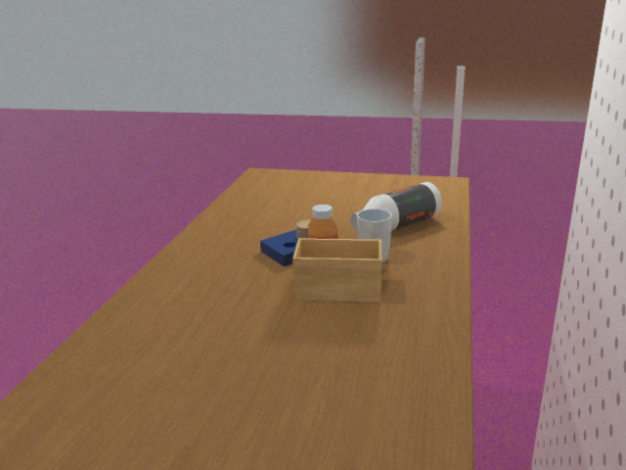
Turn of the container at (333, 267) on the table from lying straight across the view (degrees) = 6
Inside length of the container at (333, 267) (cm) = 12
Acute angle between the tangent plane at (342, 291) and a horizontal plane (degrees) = 90
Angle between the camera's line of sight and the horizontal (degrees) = 24
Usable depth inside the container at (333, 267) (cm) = 6
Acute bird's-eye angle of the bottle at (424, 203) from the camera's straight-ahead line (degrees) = 57
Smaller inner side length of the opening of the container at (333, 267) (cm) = 6
